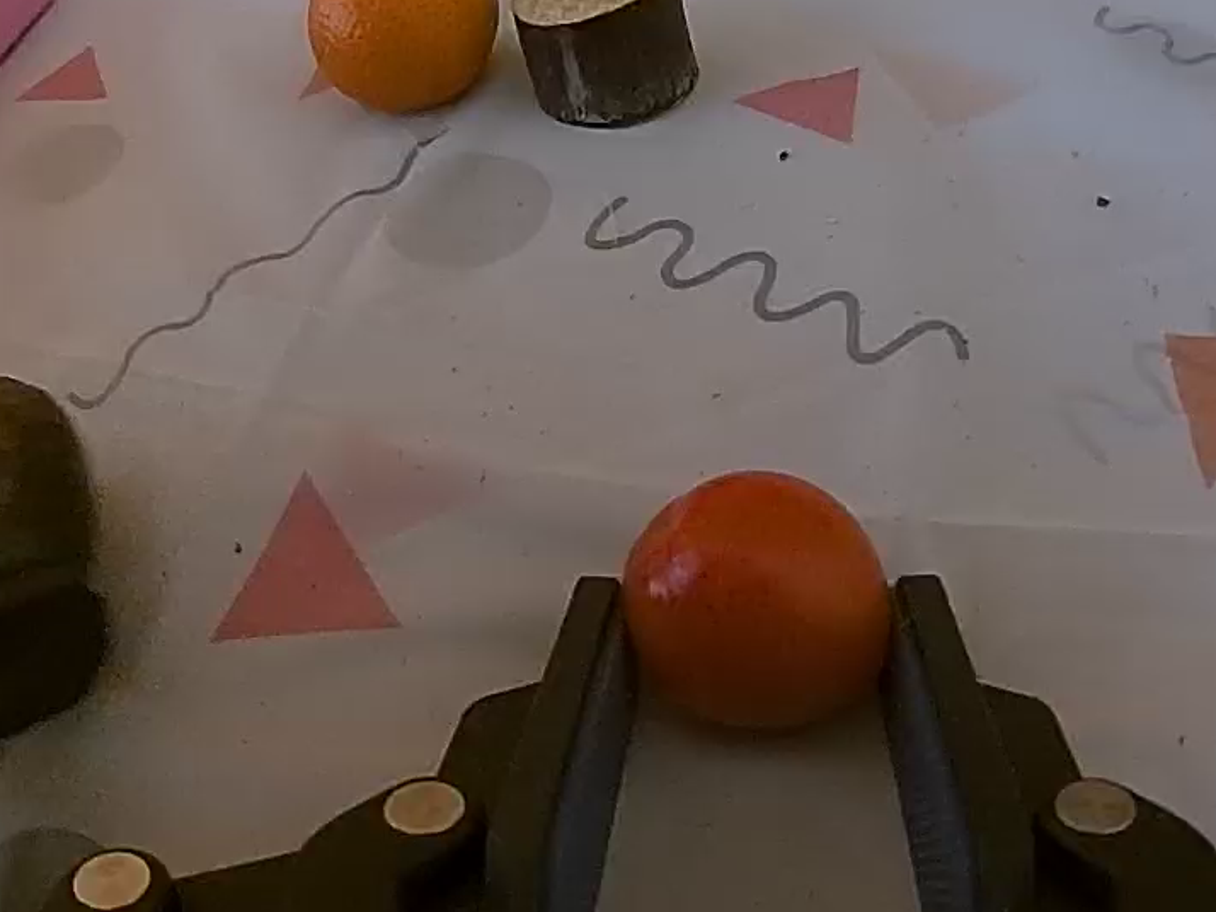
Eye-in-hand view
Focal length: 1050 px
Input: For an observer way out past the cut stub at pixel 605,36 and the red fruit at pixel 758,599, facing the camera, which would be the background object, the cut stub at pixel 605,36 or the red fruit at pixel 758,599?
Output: The red fruit.
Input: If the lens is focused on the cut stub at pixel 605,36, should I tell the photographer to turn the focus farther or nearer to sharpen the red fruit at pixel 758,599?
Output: Nearer.
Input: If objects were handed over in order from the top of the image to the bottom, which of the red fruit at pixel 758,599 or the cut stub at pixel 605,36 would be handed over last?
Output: The red fruit.
